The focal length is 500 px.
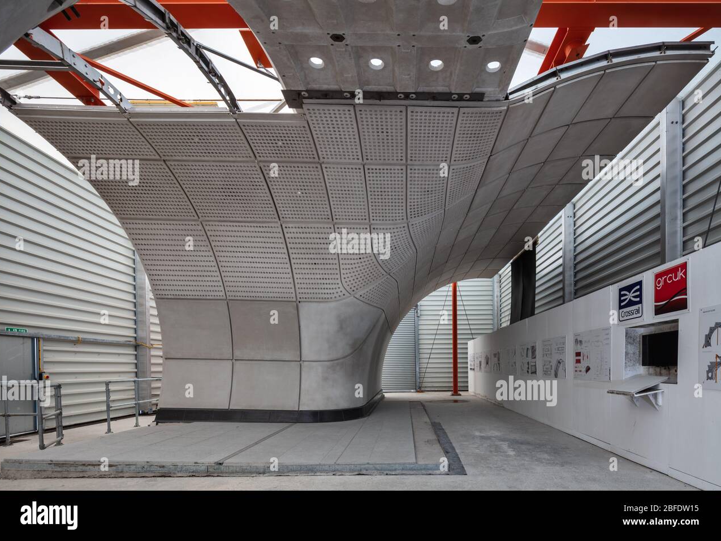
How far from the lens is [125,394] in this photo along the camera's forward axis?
16.0 meters

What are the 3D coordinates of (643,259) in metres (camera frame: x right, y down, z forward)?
(5.22, -0.20, 9.19)

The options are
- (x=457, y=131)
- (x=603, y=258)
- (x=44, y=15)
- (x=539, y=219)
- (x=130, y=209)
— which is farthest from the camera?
(x=539, y=219)

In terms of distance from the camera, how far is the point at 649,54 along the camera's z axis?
6.82 meters

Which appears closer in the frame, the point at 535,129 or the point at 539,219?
the point at 535,129

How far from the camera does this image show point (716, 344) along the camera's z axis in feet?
16.5

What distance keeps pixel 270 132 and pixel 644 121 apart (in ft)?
20.1

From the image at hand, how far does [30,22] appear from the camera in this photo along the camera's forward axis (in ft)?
9.30

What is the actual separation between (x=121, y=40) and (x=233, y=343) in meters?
6.85

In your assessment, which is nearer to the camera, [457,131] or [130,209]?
[457,131]

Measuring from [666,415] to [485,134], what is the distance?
15.0ft

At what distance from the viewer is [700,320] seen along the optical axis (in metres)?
5.35

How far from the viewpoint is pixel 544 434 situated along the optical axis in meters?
9.24

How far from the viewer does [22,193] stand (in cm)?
1146

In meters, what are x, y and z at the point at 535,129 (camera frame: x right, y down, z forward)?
(2.84, -2.29, 8.09)

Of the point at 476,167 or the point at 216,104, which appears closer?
the point at 476,167

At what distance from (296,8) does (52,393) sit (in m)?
11.1

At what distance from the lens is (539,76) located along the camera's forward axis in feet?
22.6

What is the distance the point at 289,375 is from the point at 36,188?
25.1ft

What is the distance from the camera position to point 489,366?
1840cm

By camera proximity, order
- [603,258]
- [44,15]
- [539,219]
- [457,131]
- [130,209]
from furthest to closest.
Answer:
[539,219] > [603,258] > [130,209] > [457,131] > [44,15]

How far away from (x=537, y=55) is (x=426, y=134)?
6.16m

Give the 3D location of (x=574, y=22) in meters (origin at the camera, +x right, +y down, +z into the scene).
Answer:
(3.43, -3.97, 7.99)
